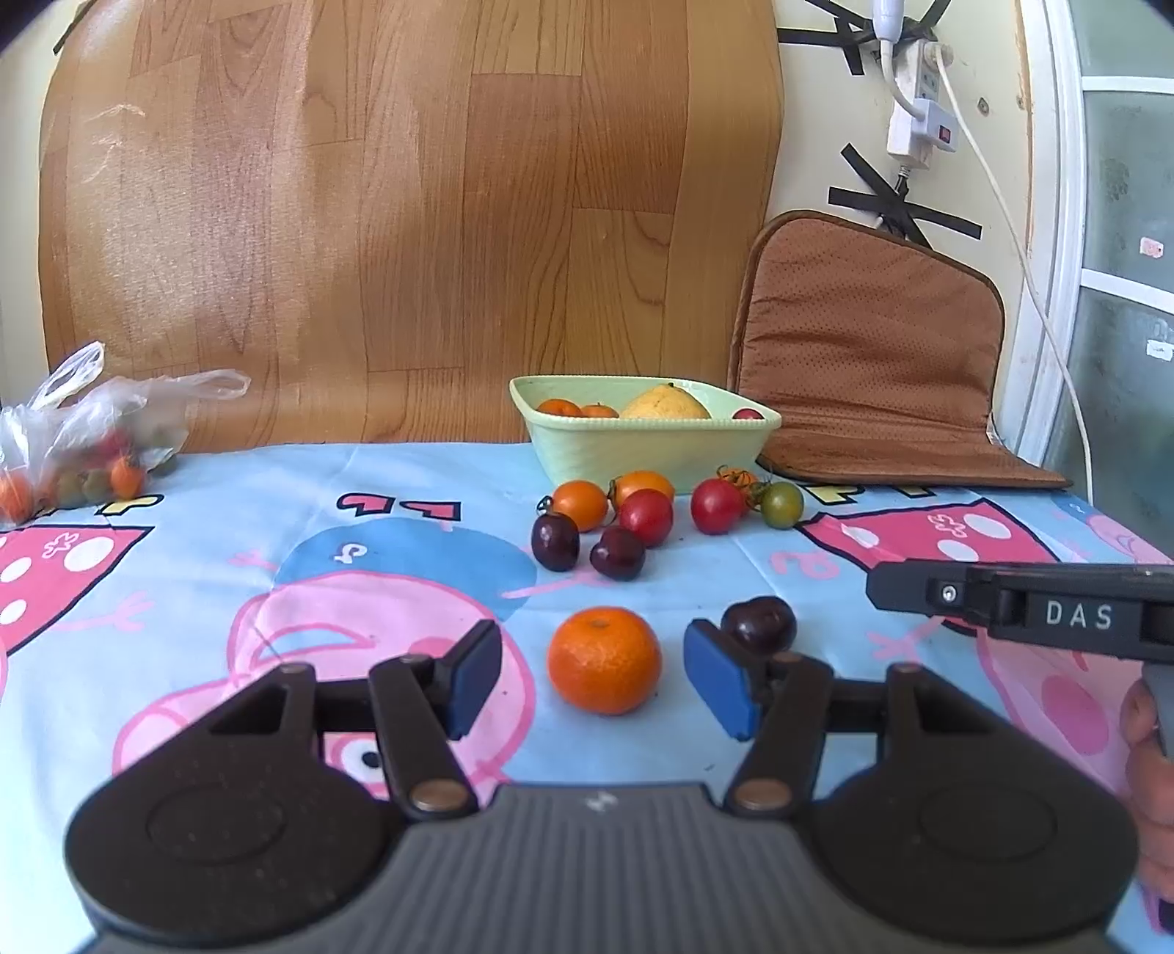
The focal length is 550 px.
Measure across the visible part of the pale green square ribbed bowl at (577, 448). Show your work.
Physical size ~ 15.1 cm
Edges: (527, 426), (764, 441)
Apparent size = sqrt((764 - 527)**2 + (441 - 426)**2) = 237 px
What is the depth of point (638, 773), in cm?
15.2
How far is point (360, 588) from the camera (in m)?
0.227
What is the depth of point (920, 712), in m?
0.080
